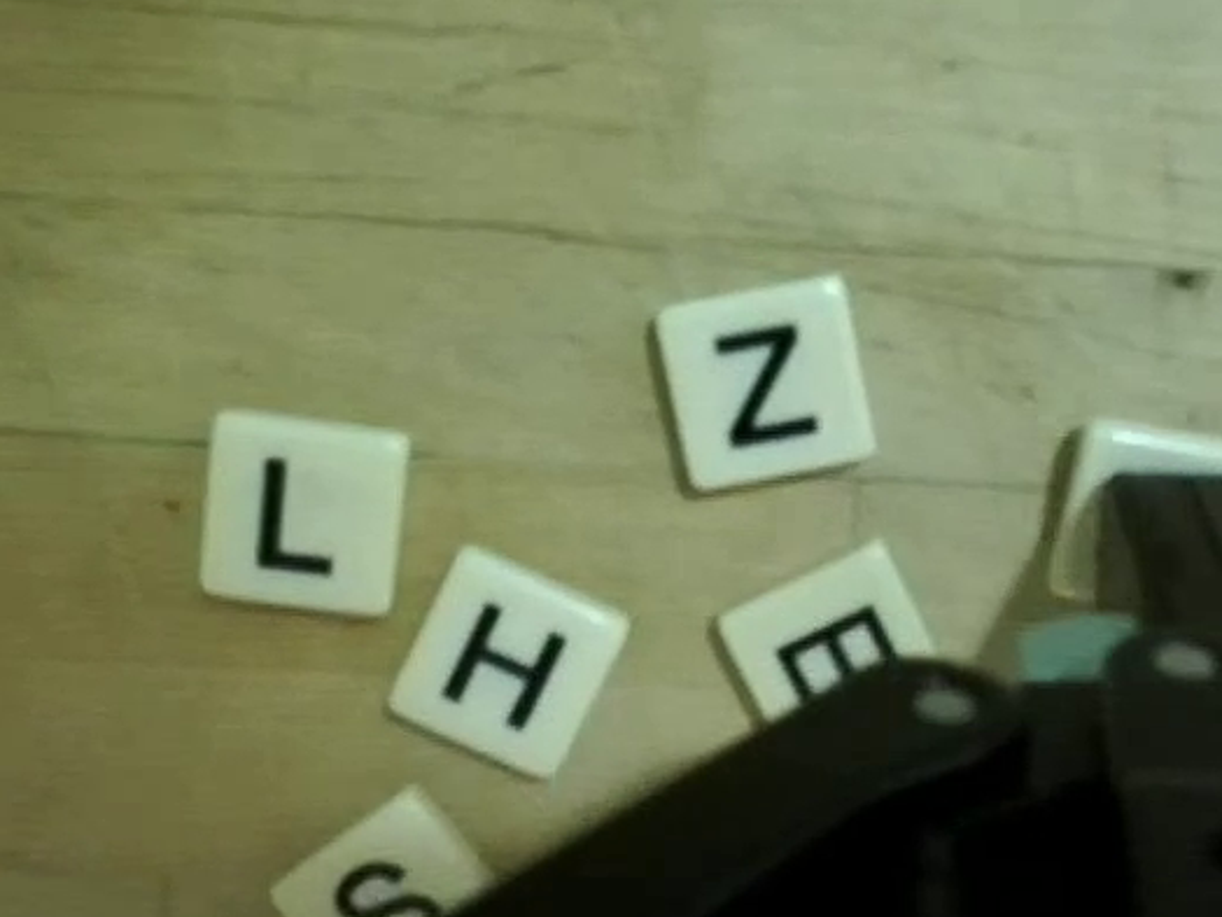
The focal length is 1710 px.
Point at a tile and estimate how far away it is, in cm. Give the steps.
Pixel: (525, 640)
Endpoints: (466, 748), (550, 581)
Size in the image = sqrt((550 - 466)^2 + (748 - 581)^2) = 187 px
Real size: about 1.9 cm
Distance = focal length * real size / size in the image = 1710 * 1.9 / 187 = 17.4 cm
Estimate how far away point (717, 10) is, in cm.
16.4
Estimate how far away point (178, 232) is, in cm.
16.6
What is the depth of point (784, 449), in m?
0.168
